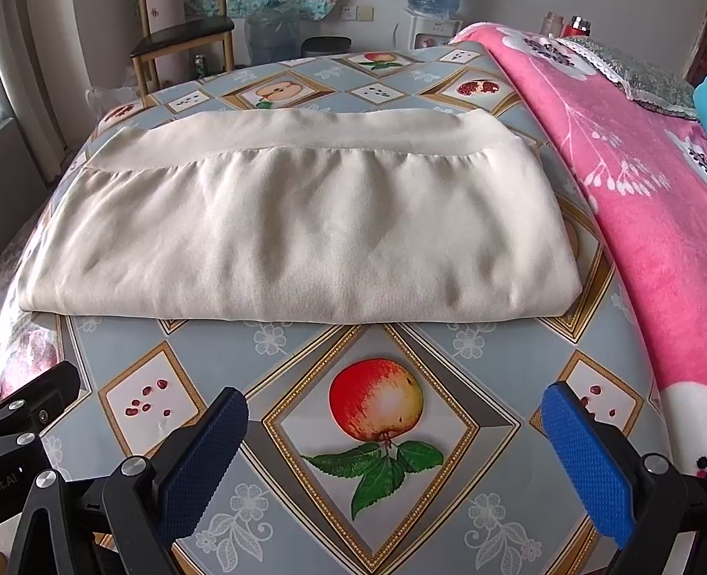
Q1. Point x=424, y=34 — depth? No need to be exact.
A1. I'd estimate 147 cm.

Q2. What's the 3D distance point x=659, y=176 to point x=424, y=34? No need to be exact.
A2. My estimate is 158 cm.

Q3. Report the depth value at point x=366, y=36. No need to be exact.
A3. Maybe 163 cm.

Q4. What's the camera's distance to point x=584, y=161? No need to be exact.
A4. I'd say 36 cm.

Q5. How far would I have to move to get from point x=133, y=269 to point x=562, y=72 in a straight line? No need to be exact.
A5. Roughly 72 cm.

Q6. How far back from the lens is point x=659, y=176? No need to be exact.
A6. Looks like 34 cm.

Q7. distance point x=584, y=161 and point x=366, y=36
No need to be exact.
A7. Close to 176 cm.

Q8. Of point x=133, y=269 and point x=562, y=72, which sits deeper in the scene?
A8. Point x=562, y=72 sits farther back.

